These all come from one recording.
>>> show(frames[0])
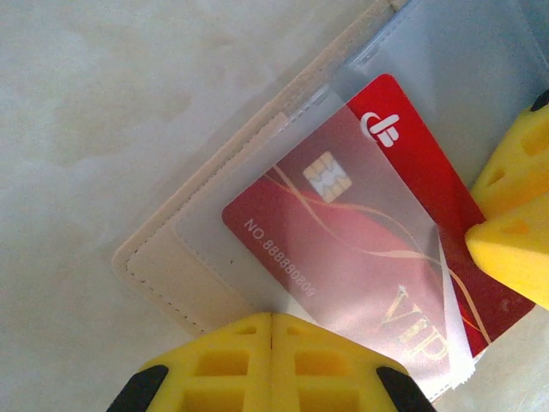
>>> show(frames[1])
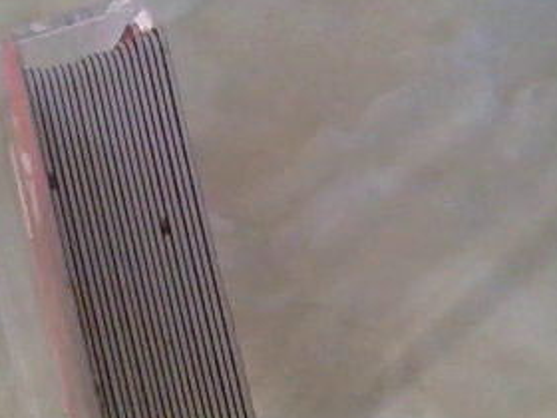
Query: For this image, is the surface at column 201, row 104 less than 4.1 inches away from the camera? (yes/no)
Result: no
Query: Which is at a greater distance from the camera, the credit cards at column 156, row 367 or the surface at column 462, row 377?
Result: Looks like the surface at column 462, row 377.
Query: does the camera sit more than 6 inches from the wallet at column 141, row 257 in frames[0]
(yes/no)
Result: no
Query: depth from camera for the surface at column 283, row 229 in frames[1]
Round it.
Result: Estimated at 7 inches.
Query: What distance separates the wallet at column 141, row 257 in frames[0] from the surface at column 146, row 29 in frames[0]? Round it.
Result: It comes to 2 inches.
